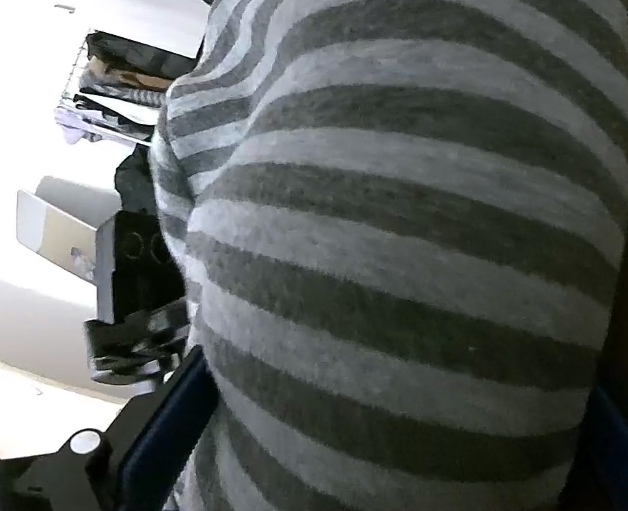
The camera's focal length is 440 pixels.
**camera distance: point (77,144) less than point (436,434)?**
no

**From where this photo was taken, how far away is point (318,383)? Measure in cm.**
7 cm

**Let me check the distance from point (436,434) to point (542,321). Measure in cm.**
3 cm

**How far into the scene is point (247,392), counting from the camera? Measure in cm.**
8 cm

**How far does the camera sit from point (234,356)? Measure in cm.**
9 cm

